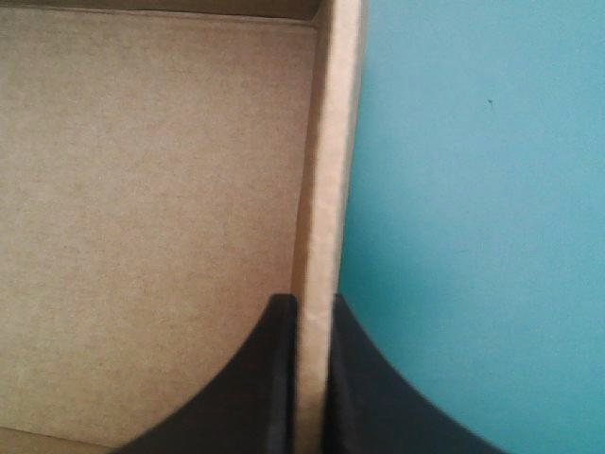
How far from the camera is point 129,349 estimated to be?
0.190m

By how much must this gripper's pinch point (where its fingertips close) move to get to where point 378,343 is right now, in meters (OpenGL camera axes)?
(0.032, -0.028, -0.080)

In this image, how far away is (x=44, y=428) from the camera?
0.193 meters

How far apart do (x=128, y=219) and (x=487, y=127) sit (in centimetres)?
15.5

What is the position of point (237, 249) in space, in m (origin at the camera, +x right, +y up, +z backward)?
(-0.026, -0.018, -0.187)

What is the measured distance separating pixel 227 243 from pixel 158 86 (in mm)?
69

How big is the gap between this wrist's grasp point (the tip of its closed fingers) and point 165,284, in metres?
0.087

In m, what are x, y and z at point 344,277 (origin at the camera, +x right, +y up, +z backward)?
(0.019, -0.032, -0.205)

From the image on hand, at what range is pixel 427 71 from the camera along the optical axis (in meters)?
0.202

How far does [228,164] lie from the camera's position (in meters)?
0.188

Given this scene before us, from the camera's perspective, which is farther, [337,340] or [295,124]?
[295,124]

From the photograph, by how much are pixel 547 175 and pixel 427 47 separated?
0.074m

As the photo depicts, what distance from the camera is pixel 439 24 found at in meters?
0.202

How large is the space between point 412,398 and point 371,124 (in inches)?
5.75

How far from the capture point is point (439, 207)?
20.1 cm

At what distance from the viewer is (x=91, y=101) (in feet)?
0.631

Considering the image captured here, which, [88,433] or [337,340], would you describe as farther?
[88,433]

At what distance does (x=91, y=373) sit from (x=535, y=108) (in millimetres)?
213

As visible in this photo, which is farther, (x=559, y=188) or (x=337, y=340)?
(x=559, y=188)

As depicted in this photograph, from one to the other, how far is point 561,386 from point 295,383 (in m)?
0.155

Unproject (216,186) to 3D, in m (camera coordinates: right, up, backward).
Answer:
(-0.034, 0.007, -0.188)

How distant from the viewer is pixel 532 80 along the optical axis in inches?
7.78

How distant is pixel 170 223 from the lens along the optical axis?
0.621 feet

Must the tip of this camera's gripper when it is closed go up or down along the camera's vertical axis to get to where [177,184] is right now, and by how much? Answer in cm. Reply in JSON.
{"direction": "up", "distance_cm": 4.0}

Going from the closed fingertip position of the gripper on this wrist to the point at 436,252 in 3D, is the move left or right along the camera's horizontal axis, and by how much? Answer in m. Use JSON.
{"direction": "right", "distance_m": 0.056}
